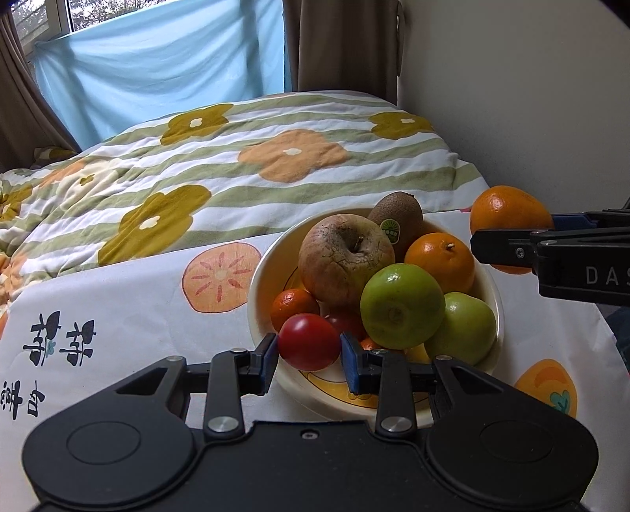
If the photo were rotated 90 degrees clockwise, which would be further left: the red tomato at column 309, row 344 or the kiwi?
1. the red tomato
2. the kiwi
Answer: 1
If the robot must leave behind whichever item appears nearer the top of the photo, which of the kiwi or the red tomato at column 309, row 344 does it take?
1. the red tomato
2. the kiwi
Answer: 1
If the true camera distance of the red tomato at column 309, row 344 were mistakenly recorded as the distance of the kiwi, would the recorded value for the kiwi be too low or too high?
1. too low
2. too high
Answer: 1
